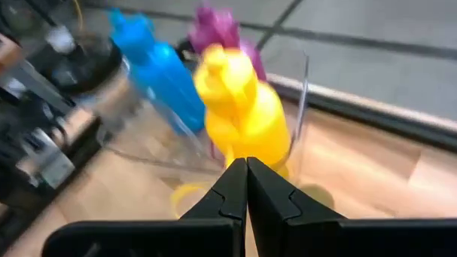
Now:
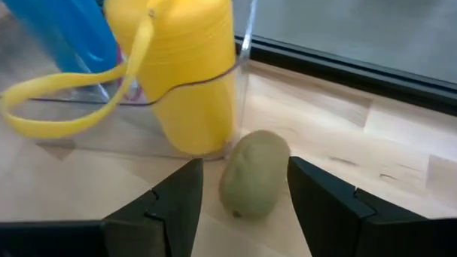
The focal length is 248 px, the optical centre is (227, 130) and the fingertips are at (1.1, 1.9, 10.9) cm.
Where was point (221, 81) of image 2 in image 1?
[281, 162]
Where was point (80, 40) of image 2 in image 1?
[182, 110]
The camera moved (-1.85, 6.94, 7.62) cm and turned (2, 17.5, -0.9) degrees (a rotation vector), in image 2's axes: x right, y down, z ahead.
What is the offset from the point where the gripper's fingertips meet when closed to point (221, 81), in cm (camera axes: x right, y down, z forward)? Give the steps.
Match in image 1: (281, 162)
Lens distortion: small
With the camera's turn undone = (281, 162) rotated by (-2, -17.5, 0.9) degrees = (204, 170)
Disparity in y = 170 − 81 = 89 px
Pixels from centre = 170 − 130 = 40 px
Depth = (focal length × move down − pixels from centre × move ahead) / disparity = (248 × 6.94 − 40 × 7.62) / 89 = (1721.12 − 304.8) / 89 = 1416.32 / 89 = 15.9 cm
Right of the camera = (x − centre x) × depth / focal length = (221 − 227) × 15.9 / 248 = -0.4 cm
Down from the camera = (y − centre y) × depth / focal length = (81 − 130) × 15.9 / 248 = -3.1 cm
From the fingertips = (right, down, depth) − fingertips = (-0.4, -3.1, 15.9) − (1.1, 1.9, 10.9) = (-1.5, -5.0, 5.0) cm
Between the fingers? no
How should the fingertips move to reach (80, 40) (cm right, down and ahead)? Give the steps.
Match in image 1: (182, 110)
Lens distortion: small
With the camera's turn undone = (182, 110) rotated by (-2, -17.5, 0.9) degrees = (97, 116)
Disparity in y = 116 − 40 = 76 px
Pixels from centre = 116 − 130 = -14 px
Depth = (focal length × move down − pixels from centre × move ahead) / disparity = (248 × 6.94 − (-14) × 7.62) / 76 = (1721.12 − (-106.68)) / 76 = 1827.8 / 76 = 24.1 cm
Right of the camera ≈ -14.5 cm
Down from the camera ≈ -8.9 cm
From the fingertips = (right, down, depth) − fingertips = (-14.5, -8.9, 24.1) − (1.1, 1.9, 10.9) = (-15.6, -10.8, 13.2) cm
Between the fingers? no
